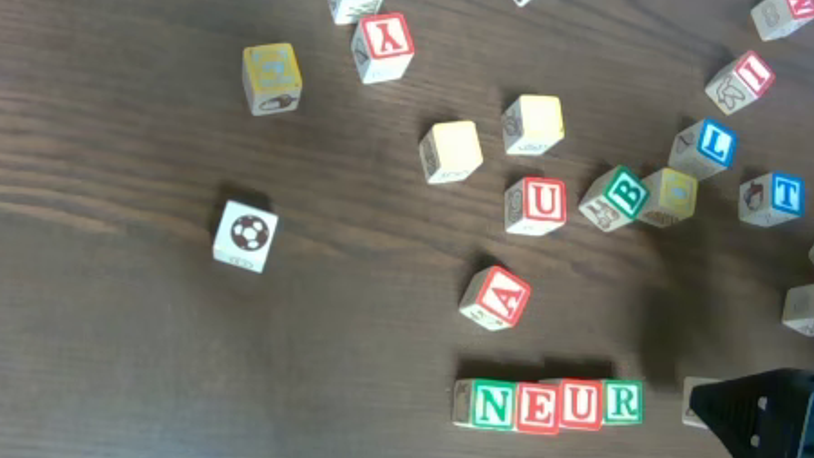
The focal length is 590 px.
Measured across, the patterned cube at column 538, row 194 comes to 3.9 centimetres.
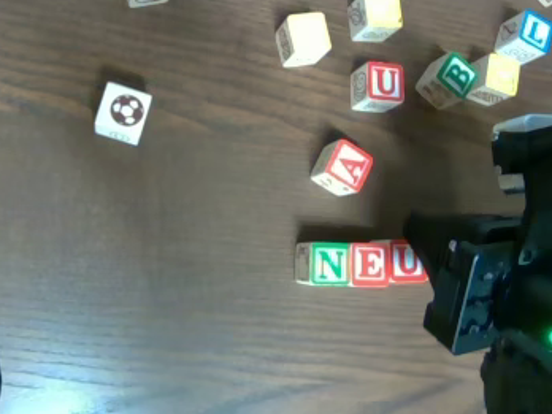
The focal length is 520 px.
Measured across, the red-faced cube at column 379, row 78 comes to 3.9 centimetres.
